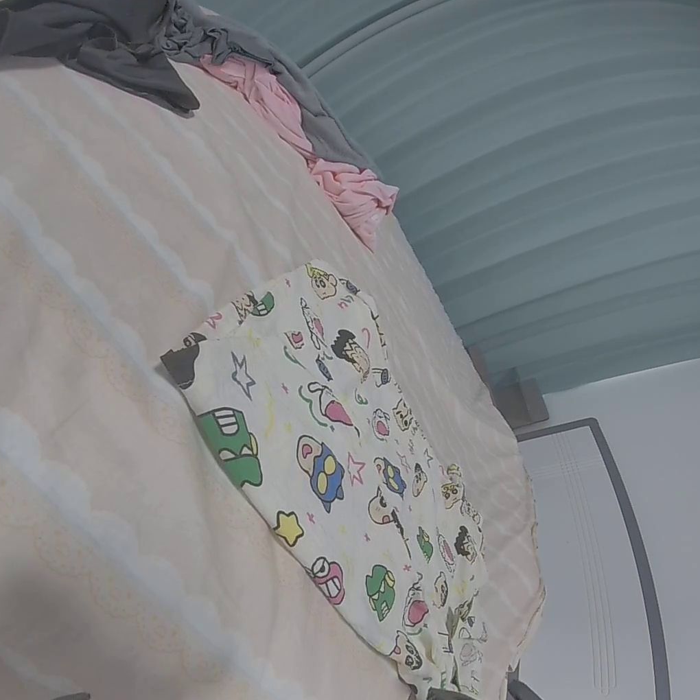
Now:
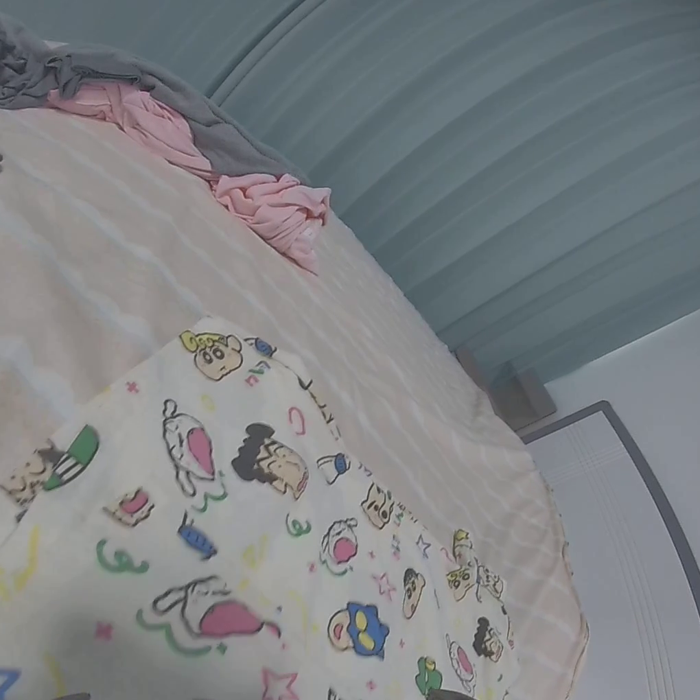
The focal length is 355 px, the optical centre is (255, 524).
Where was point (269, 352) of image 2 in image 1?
[354, 291]
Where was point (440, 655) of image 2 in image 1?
[432, 535]
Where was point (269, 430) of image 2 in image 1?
[352, 335]
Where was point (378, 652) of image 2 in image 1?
[400, 493]
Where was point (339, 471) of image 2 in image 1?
[383, 381]
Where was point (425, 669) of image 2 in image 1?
[423, 536]
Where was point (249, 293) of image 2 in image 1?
[335, 252]
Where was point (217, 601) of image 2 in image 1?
[333, 400]
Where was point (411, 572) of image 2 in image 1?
[419, 467]
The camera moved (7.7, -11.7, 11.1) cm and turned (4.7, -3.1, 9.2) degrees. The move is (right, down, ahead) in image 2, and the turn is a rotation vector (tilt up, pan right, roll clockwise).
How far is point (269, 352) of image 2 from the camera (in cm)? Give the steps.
Match in image 1: (354, 291)
Lens distortion: too large to triangulate
Depth ≈ 24.2 cm
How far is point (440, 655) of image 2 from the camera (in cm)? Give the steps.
Match in image 1: (432, 535)
Lens distortion: too large to triangulate
Depth ≈ 30.7 cm
